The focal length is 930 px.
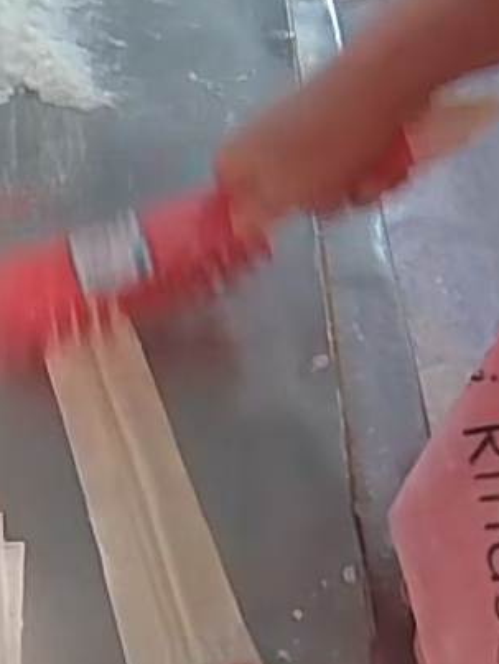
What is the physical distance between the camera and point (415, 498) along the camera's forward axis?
1.250 feet

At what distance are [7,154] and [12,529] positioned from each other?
25.1 centimetres

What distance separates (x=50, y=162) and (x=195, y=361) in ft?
0.57

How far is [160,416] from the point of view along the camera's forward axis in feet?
1.80

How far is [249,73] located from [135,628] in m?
0.37

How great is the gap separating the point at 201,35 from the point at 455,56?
0.906 ft

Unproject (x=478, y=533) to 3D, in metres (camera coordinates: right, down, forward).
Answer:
(0.090, 0.079, 0.365)

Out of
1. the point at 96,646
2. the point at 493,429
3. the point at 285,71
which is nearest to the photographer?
the point at 493,429

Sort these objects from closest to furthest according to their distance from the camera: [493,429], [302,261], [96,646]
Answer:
[493,429]
[96,646]
[302,261]

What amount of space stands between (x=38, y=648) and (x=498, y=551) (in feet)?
0.89

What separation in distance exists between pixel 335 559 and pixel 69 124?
334 millimetres

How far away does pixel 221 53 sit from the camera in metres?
0.65

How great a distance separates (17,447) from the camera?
54.2cm

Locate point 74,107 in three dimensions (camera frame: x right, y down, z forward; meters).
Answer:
(-0.120, -0.153, 0.635)

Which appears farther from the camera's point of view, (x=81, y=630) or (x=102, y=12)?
(x=102, y=12)

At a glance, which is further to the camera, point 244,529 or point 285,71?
point 285,71

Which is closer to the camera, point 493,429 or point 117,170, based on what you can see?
point 493,429

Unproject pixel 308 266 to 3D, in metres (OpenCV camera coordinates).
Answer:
(0.036, -0.041, 0.571)

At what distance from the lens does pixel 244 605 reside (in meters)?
0.52

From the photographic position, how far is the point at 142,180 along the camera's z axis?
601 mm

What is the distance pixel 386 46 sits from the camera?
427mm

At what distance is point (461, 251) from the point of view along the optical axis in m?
1.51

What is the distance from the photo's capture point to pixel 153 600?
0.52 meters
